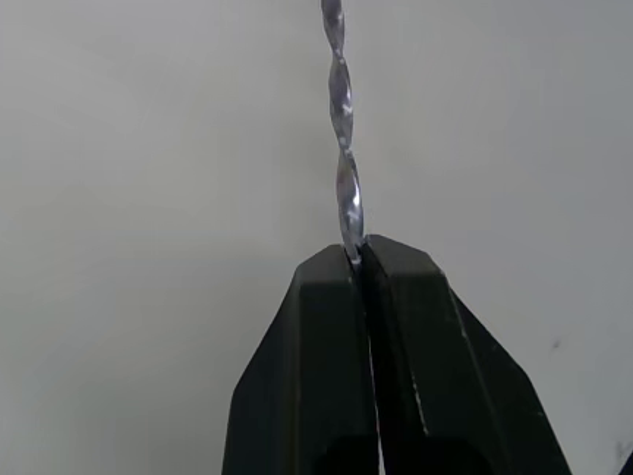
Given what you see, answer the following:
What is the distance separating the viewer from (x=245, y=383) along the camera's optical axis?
0.226 ft

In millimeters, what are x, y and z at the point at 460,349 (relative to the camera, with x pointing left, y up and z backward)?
(-16, -13, -67)

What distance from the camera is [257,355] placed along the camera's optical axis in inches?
2.82

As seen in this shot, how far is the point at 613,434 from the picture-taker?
0.399ft

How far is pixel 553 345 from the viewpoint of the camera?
126mm

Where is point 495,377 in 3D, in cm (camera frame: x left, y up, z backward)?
(-2.0, -1.6, -6.6)

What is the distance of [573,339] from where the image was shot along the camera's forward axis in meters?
0.126

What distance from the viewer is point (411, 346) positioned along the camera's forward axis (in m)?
0.067

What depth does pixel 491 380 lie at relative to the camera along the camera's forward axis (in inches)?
2.59

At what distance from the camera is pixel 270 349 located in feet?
0.232

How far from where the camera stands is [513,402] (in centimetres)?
6.4
